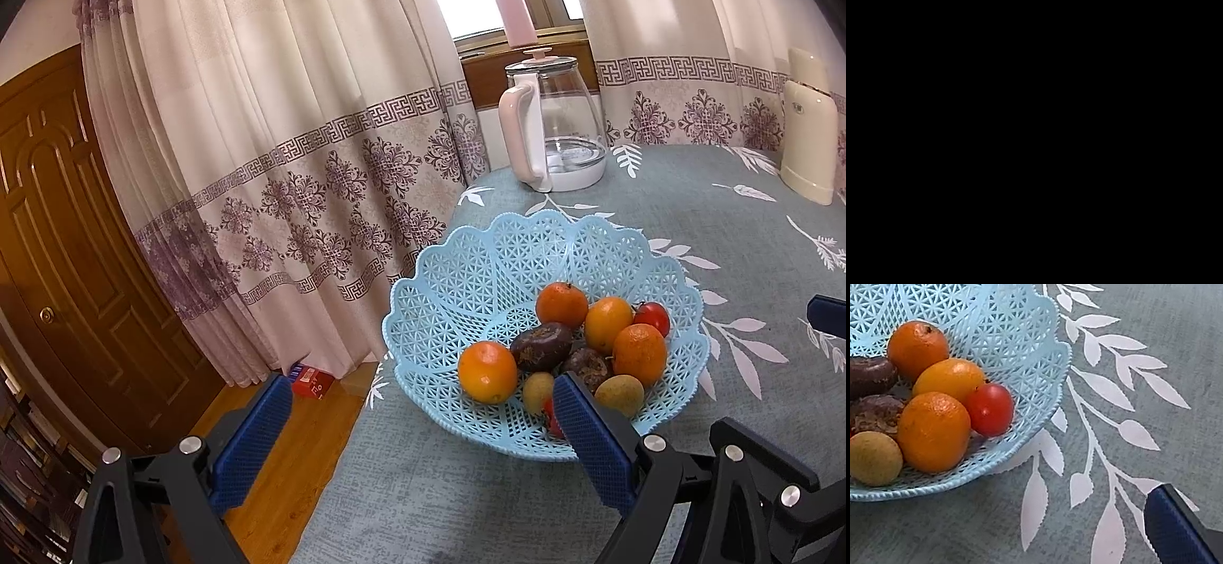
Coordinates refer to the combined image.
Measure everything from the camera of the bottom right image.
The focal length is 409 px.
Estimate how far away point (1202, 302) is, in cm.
35.3
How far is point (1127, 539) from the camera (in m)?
0.186
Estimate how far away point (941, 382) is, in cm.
22.4
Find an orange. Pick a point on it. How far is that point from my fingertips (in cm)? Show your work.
Where the fingertips would meet: at (984, 486), depth ≈ 12.9 cm
Orange: at (933, 431), depth ≈ 18.8 cm
Forward = object depth − fingertip depth = 18.8 − 12.9 = 5.9 cm
Right of the fingertips ≈ -2.3 cm
Down from the fingertips ≈ -1.0 cm
Straight-line distance = √(forward² + right² + down²) = √(5.9² + (-2.3)² + (-1.0)²) = 6.4 cm
